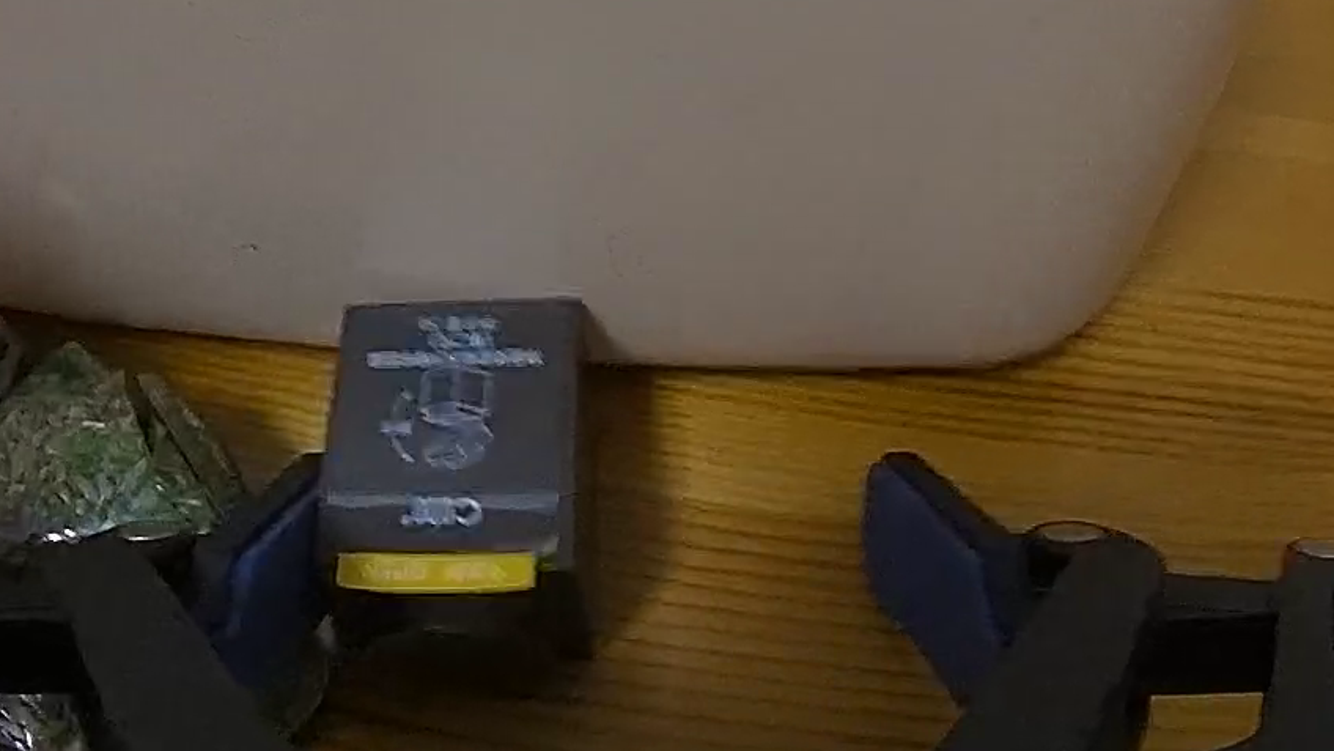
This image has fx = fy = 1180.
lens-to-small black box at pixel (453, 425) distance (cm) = 14
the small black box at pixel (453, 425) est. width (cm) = 3
